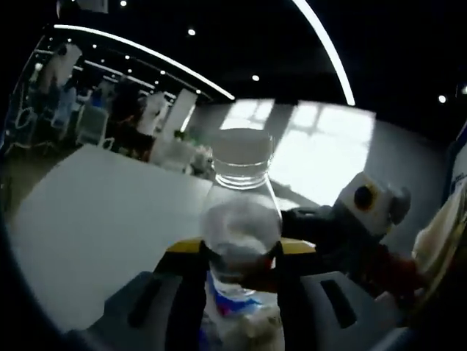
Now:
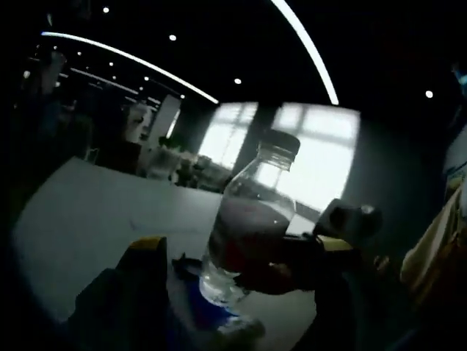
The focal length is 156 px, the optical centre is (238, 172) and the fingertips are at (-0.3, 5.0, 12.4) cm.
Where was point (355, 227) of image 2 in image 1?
[384, 207]
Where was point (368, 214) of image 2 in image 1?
[398, 196]
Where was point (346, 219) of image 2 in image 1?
[374, 198]
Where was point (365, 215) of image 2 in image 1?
[395, 197]
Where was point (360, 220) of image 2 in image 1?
[389, 201]
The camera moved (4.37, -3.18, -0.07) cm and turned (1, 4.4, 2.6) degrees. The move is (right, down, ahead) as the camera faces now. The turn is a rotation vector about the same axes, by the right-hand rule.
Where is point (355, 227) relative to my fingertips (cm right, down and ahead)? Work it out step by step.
Same point in image 1: (384, 207)
Lens distortion: too large to triangulate
Estimated depth ≈ 13.5 cm
Right of the camera ≈ 13.6 cm
Down from the camera ≈ 6.4 cm
From the fingertips = (right, down, depth) − fingertips = (13.6, 6.4, 13.5) − (-0.3, 5.0, 12.4) = (13.9, 1.4, 1.1) cm
Is that point where the fingertips would close? no
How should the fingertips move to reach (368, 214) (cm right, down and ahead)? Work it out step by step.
Same point in image 1: (398, 196)
Lens distortion: too large to triangulate
Estimated depth ≈ 13.6 cm
Right of the camera ≈ 15.8 cm
Down from the camera ≈ 5.1 cm
From the fingertips = (right, down, depth) − fingertips = (15.8, 5.1, 13.6) − (-0.3, 5.0, 12.4) = (16.1, 0.1, 1.2) cm
Is that point where the fingertips would close? no
